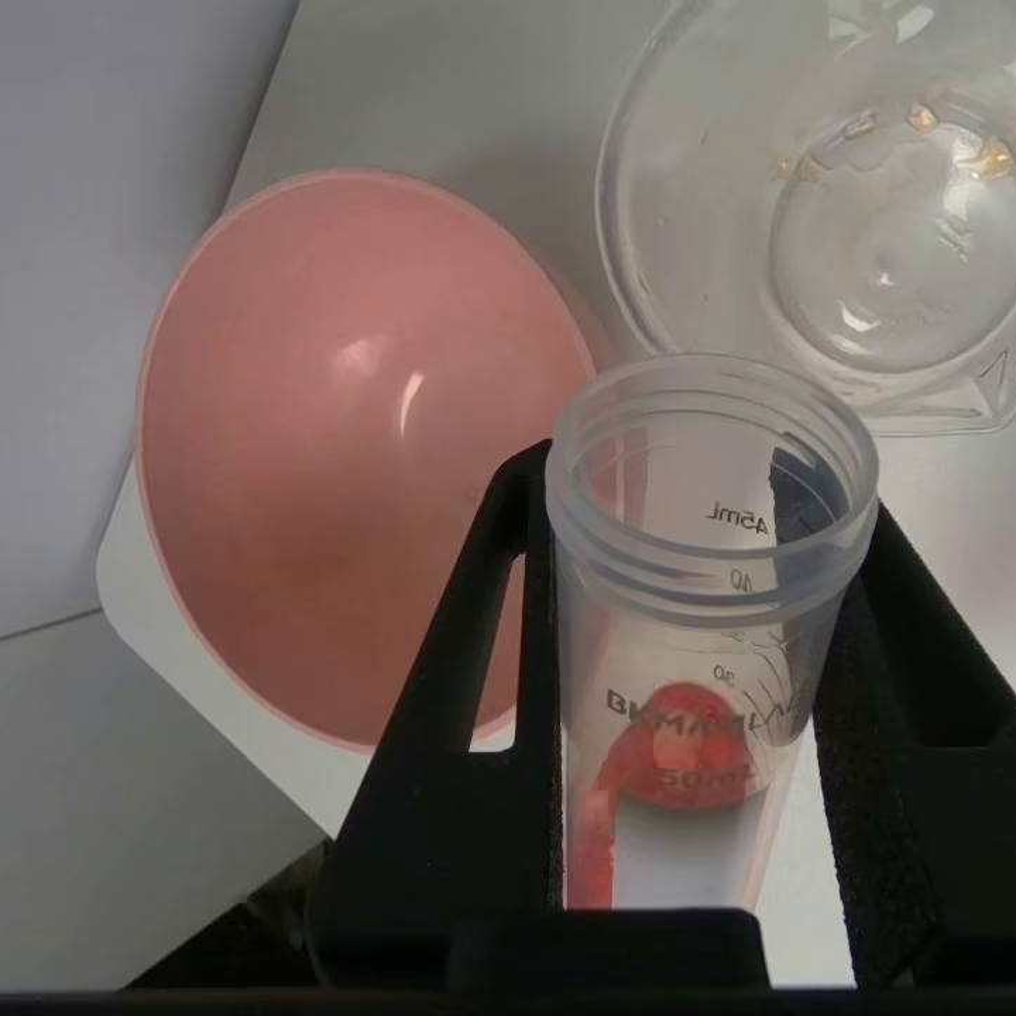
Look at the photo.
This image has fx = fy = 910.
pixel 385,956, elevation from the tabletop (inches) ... 8.5
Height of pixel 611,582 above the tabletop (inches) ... 7.1
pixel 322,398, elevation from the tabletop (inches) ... 1.1
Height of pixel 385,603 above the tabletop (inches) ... 1.2
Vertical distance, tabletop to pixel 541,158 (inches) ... 0.0
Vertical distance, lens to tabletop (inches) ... 10.3
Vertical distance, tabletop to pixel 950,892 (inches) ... 7.8
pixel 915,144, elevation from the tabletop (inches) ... 0.0
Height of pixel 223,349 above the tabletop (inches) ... 2.2
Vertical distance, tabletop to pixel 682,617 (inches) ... 7.0
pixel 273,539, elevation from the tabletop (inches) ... 1.8
